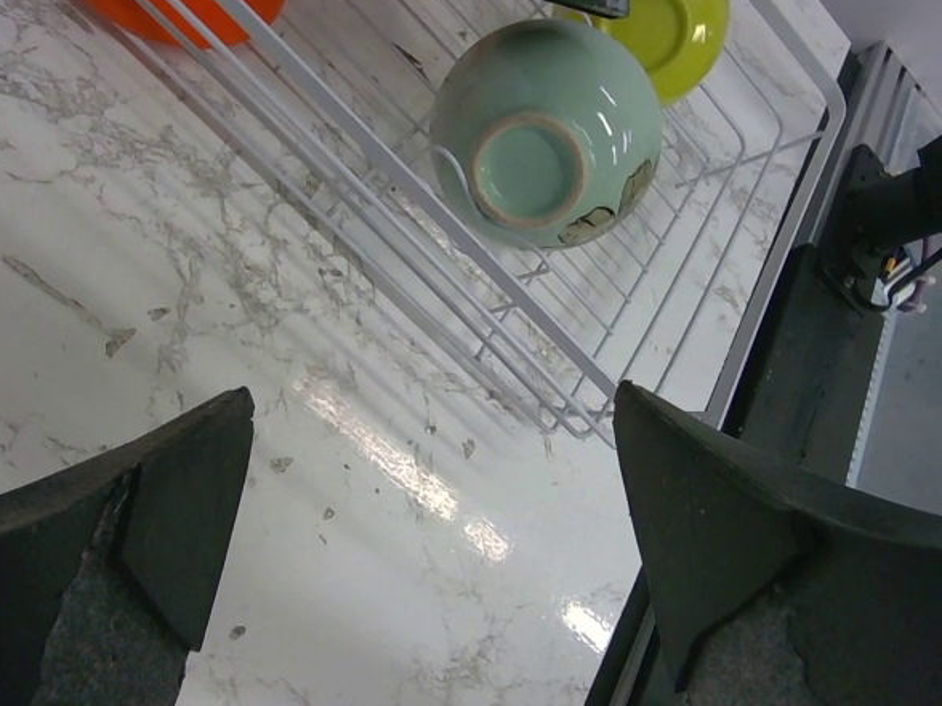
the rack @ [321, 101] from gripper fingertips: 134 millimetres.
